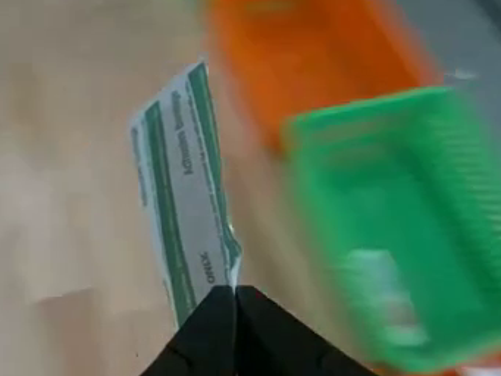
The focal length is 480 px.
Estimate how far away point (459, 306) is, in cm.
29.3
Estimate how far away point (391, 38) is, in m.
0.324
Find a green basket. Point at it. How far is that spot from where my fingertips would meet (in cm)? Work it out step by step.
Where the fingertips would meet: pixel (239, 302), depth ≈ 10.9 cm
Green basket: pixel (457, 281), depth ≈ 29.9 cm
Forward = object depth − fingertip depth = 29.9 − 10.9 = 19.0 cm
Right of the fingertips ≈ 15.6 cm
Down from the fingertips ≈ 1.9 cm
Straight-line distance = √(forward² + right² + down²) = √(19.0² + 15.6² + 1.9²) = 24.7 cm
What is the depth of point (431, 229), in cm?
31.4
